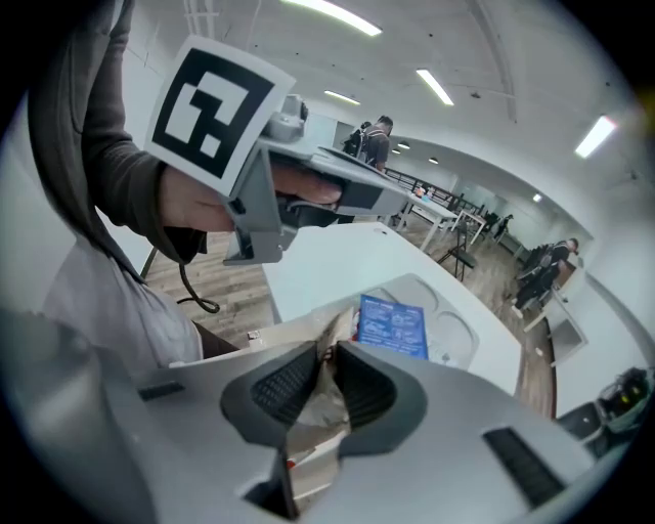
[INFO] line length the blue packet at (394, 326) to the point at (453, 228): 5.731 m
